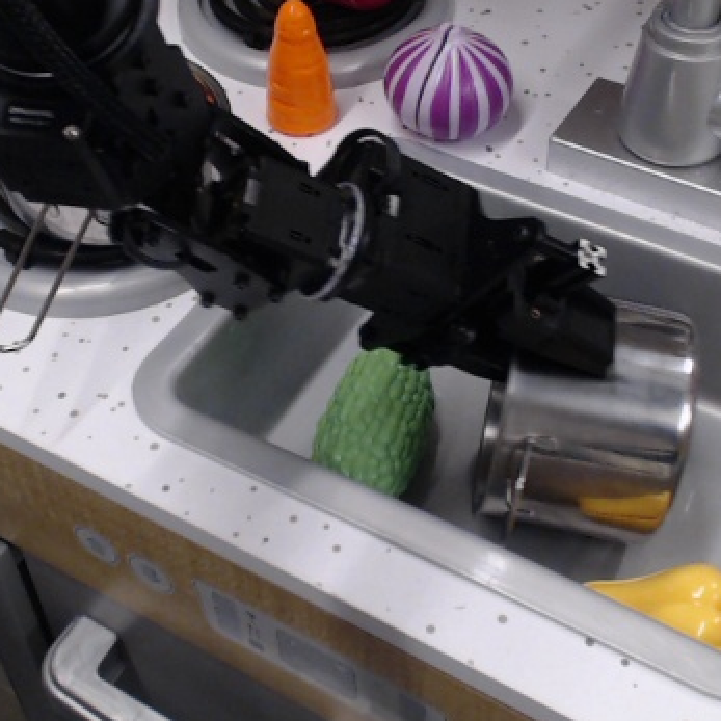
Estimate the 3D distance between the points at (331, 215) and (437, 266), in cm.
4.0
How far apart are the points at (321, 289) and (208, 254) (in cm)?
3.9
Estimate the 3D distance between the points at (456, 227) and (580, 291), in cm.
5.2
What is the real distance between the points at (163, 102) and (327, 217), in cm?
7.6
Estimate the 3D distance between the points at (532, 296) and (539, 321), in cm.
0.8
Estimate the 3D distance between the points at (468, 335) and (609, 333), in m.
0.05
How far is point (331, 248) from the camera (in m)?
0.39
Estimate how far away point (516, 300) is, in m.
0.41
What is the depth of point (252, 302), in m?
0.41
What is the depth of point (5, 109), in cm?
30.4
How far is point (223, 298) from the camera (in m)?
0.41
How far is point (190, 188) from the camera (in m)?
0.37
